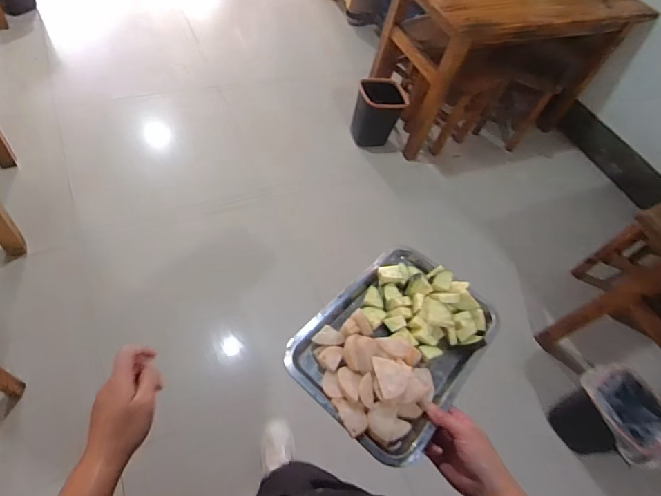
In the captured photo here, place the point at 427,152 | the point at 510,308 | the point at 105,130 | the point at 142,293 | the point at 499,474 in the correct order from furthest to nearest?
the point at 427,152 → the point at 105,130 → the point at 510,308 → the point at 142,293 → the point at 499,474

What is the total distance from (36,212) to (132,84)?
93.1 cm

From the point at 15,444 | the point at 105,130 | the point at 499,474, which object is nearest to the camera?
the point at 499,474

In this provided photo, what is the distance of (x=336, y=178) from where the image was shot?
7.653 feet

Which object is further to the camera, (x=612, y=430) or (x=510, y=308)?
(x=510, y=308)

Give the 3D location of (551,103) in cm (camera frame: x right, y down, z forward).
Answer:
(112.9, -73.9, 219.0)

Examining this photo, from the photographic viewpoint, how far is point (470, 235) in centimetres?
190.9

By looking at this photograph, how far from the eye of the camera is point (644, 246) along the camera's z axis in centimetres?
165.5

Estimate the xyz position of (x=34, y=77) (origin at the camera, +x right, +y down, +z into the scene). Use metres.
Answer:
(-1.488, -0.856, 1.993)

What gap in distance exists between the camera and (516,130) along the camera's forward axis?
2.322m

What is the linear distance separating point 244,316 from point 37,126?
1348 millimetres

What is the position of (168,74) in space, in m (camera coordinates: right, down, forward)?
(-0.874, -0.932, 2.170)

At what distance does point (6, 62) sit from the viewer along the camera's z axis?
207.7 centimetres

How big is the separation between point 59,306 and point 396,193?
1573 mm

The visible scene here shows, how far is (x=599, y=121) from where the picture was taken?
2.329 meters

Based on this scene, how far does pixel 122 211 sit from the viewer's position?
154.7 centimetres

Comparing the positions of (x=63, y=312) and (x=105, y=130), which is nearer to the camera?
(x=63, y=312)

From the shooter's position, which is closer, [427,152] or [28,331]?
[28,331]

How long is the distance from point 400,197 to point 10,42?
2214 mm

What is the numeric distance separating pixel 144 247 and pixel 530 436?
159.8 cm

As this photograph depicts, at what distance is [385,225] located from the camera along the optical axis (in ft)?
7.408

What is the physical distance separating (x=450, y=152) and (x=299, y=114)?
32.67 inches

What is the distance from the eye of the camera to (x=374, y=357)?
53.7cm
